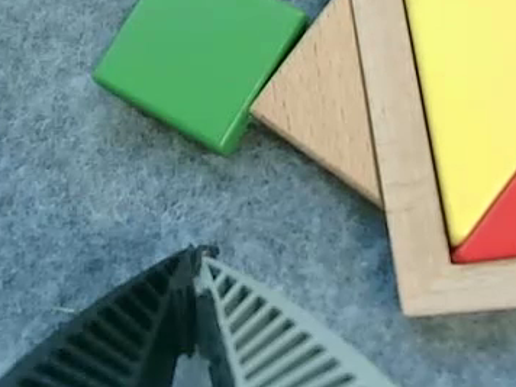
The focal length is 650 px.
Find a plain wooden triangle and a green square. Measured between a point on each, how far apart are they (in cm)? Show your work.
Plain wooden triangle: pixel (325, 99), depth ≈ 13.8 cm
Green square: pixel (200, 48), depth ≈ 14.5 cm
Difference across the image ≈ 2.9 cm
Depth difference = 14.5 - 13.8 = 0.7 cm
Distance = sqrt(difference across the image^2 + depth difference^2) = sqrt(2.9^2 + 0.7^2) = 3.0 cm
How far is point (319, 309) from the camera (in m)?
0.140
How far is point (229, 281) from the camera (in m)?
0.120
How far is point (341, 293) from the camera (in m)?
0.139
